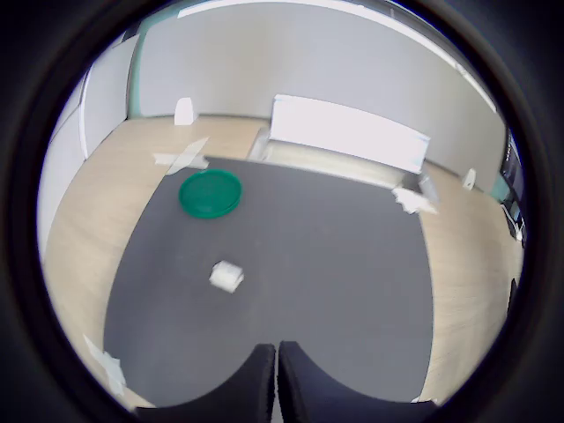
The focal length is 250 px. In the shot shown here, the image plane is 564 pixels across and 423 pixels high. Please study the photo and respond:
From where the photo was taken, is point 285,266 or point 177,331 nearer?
point 177,331

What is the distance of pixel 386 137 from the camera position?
0.403 metres

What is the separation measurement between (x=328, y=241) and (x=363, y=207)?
0.272 ft

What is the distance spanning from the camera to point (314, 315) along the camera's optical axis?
0.738 ft

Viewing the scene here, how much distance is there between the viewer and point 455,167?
1.394 feet

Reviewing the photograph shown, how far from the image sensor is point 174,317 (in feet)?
0.665

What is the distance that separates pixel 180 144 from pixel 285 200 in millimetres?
227

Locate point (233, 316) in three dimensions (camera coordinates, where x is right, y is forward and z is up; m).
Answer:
(-0.049, 0.215, -0.093)

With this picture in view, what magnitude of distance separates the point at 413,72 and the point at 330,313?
0.415 metres

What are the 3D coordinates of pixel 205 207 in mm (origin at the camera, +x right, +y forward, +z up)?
(-97, 297, 14)

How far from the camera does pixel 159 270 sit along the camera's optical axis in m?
0.235

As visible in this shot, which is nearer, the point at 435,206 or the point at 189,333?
the point at 189,333

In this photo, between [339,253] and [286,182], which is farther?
[286,182]

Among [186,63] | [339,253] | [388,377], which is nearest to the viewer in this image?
[388,377]

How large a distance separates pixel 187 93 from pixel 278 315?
1.438ft

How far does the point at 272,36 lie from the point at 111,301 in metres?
0.464

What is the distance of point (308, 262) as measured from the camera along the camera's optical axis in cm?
26.4

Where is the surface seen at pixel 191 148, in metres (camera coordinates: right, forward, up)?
(-0.158, 0.383, 0.119)

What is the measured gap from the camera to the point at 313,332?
21.3 centimetres

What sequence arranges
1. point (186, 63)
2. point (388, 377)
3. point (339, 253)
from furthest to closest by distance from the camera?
point (186, 63)
point (339, 253)
point (388, 377)

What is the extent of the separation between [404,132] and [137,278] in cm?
48.4

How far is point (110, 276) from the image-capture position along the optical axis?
0.699ft

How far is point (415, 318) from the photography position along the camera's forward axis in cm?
22.2
